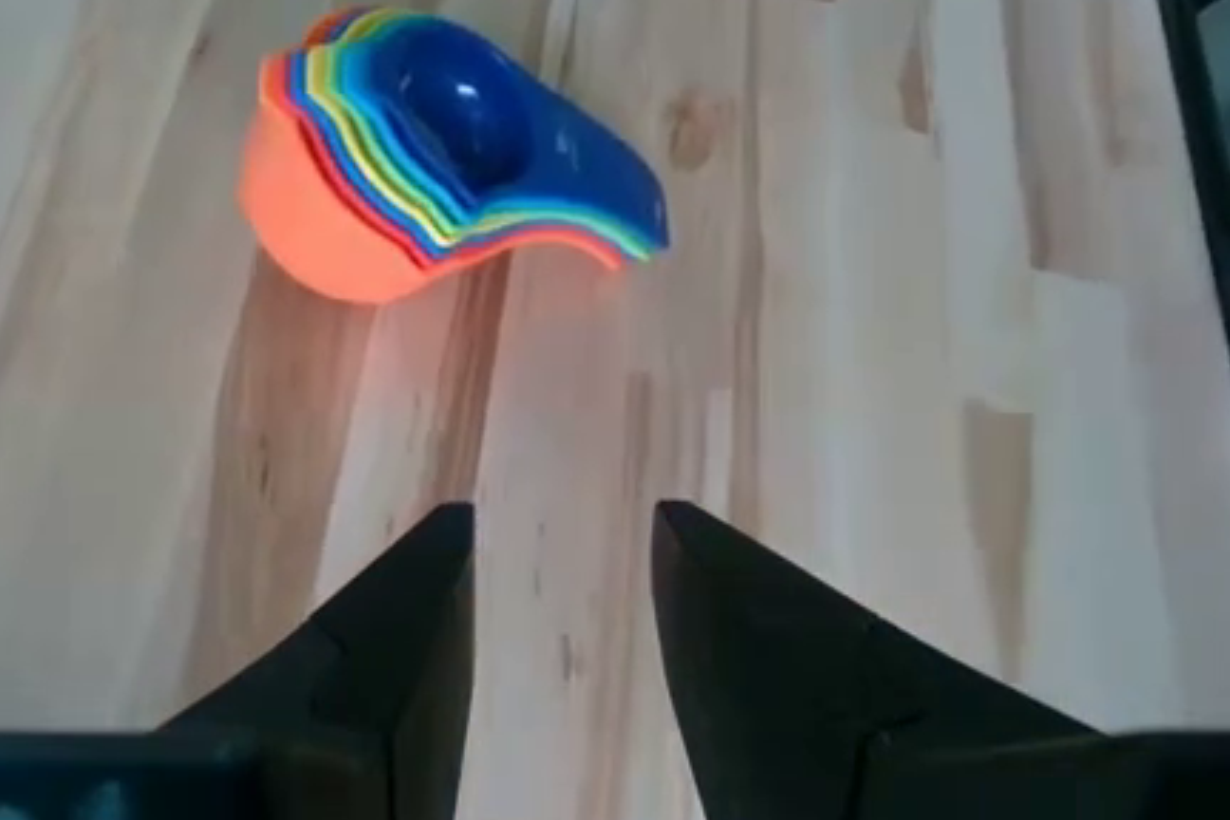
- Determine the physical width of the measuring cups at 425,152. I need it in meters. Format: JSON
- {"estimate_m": 0.075}
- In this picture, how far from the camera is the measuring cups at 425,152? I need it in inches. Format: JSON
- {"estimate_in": 10.0}
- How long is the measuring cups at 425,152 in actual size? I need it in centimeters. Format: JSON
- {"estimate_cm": 11.4}
